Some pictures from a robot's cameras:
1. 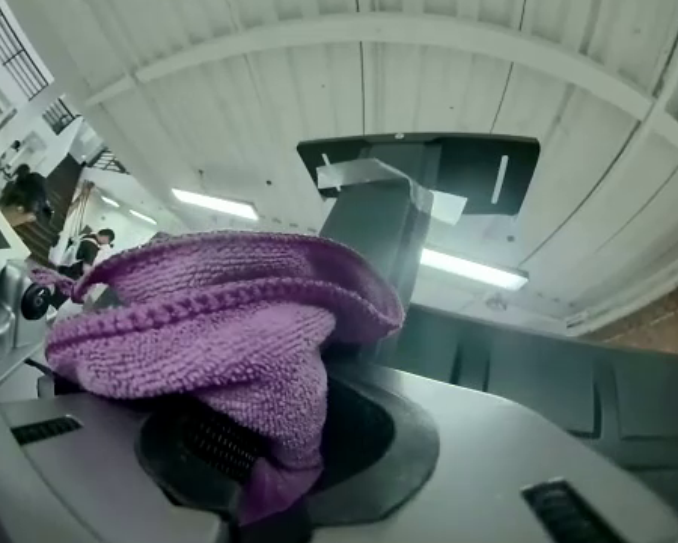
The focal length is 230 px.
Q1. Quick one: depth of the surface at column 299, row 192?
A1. 2.0 m

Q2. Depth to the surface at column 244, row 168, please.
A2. 1.9 m

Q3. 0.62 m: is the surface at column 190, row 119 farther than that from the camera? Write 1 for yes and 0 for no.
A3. 1

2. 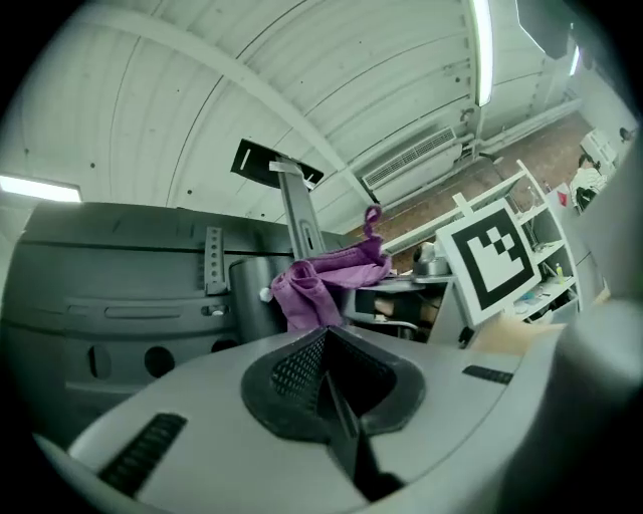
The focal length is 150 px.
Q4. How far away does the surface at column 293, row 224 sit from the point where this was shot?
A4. 0.3 m

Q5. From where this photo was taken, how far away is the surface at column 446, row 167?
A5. 1.6 m

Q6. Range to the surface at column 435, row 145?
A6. 1.3 m

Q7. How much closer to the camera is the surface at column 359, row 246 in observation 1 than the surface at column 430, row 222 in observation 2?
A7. 1.2 m

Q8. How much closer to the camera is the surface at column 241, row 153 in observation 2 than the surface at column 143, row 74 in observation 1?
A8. 0.6 m

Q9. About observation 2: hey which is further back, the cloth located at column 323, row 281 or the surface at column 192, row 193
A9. the surface at column 192, row 193

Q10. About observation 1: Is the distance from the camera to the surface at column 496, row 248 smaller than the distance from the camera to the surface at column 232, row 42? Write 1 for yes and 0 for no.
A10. 0

